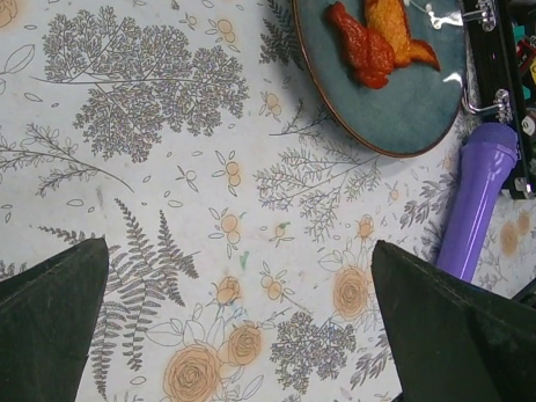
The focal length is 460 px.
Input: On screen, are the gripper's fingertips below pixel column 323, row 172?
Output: yes
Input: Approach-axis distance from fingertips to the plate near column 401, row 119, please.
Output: 21.5 cm
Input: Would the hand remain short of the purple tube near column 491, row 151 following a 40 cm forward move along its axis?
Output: no
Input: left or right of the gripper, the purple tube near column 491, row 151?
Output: right
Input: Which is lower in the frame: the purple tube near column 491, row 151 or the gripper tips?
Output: the gripper tips
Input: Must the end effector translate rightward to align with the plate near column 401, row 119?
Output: yes
